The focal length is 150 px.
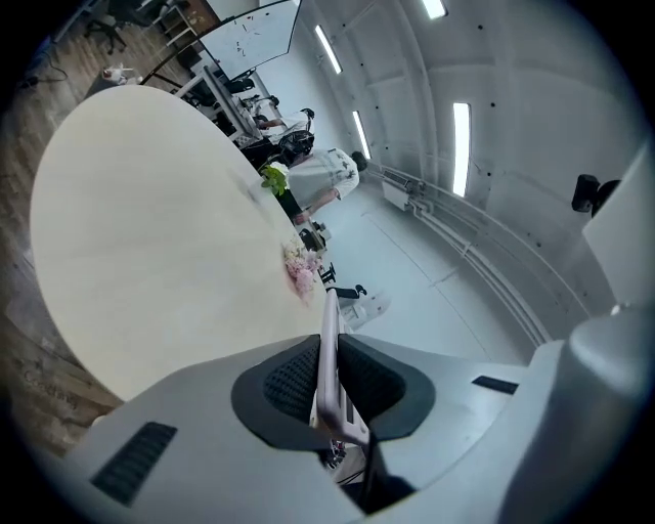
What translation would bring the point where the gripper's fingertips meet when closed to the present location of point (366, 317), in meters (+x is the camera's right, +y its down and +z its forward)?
(0.675, 0.930, 2.435)

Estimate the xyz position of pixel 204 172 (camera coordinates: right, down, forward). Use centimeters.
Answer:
(-27.9, -20.2, 26.8)

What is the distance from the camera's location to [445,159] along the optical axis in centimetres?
225.3

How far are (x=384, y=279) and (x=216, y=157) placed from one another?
3.125 meters

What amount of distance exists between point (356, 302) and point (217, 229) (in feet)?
8.553

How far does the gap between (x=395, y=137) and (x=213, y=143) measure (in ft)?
14.433

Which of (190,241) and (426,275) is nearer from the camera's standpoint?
(190,241)

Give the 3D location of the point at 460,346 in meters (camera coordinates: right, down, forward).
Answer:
(2.127, 1.373, 1.845)

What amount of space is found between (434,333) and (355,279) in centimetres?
180.1

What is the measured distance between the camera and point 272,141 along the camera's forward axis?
4.925 feet

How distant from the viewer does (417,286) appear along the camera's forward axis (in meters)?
2.681

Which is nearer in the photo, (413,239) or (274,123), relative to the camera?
(274,123)

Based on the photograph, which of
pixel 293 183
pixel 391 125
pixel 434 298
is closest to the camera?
pixel 293 183

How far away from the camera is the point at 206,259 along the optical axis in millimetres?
186

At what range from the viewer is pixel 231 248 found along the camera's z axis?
261 mm

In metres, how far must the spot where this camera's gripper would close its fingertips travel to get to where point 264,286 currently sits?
0.240

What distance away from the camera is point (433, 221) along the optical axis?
2.718 m

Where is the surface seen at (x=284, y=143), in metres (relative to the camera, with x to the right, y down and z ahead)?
(-0.497, -1.347, 1.495)

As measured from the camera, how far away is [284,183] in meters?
0.498

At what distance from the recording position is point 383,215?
4.117 m

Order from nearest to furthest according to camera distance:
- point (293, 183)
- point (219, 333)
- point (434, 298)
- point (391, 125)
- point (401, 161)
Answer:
point (219, 333)
point (293, 183)
point (434, 298)
point (391, 125)
point (401, 161)

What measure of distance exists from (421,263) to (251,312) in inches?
132.62

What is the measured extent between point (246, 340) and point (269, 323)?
7.1 centimetres

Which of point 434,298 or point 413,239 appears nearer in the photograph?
point 434,298

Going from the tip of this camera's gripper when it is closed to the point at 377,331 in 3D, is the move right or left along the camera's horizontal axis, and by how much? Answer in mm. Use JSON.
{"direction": "right", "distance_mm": 853}

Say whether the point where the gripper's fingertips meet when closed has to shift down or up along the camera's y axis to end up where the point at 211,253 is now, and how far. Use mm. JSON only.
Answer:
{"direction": "up", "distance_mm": 65}

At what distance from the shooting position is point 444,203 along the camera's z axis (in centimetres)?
279.6
